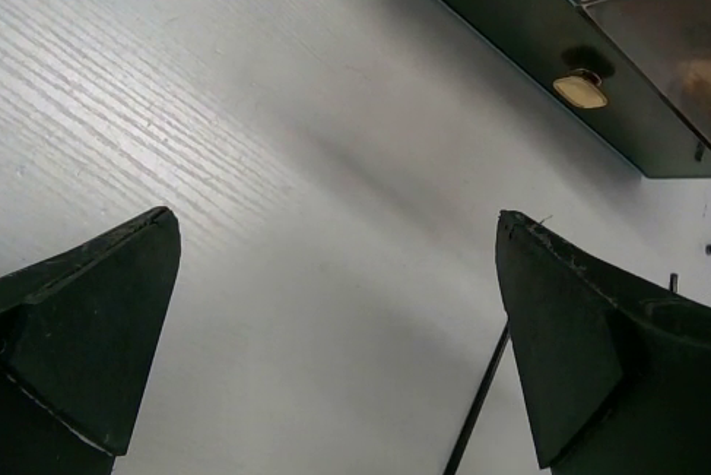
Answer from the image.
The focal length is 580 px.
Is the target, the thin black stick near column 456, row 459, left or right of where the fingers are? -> Right
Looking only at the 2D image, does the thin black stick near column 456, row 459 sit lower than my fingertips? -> Yes
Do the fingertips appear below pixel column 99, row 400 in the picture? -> No
